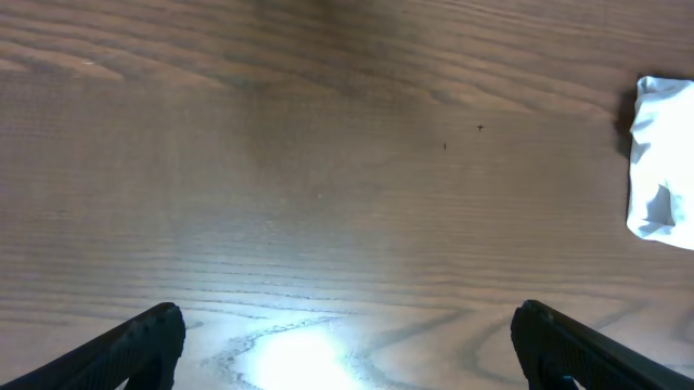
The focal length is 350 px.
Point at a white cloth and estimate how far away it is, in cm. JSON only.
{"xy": [662, 172], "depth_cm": 34.6}
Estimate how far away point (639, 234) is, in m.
0.345
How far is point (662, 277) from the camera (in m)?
0.351
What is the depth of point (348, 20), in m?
0.289
